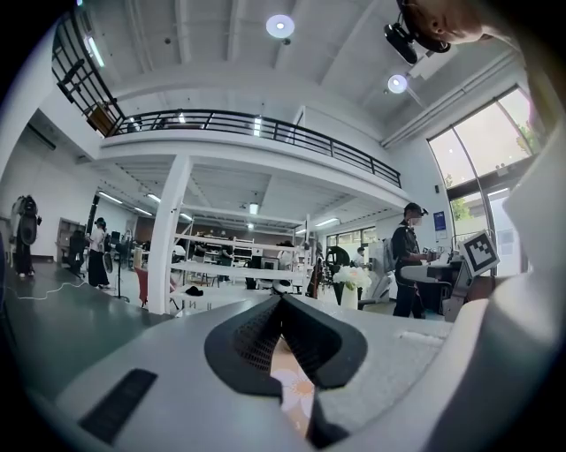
1. Locate the railed mezzanine and estimate the distance from the camera (metres).
[257, 129], 2.29 m
2. Range to pixel [272, 145] in metres?
Approximately 1.93 m.
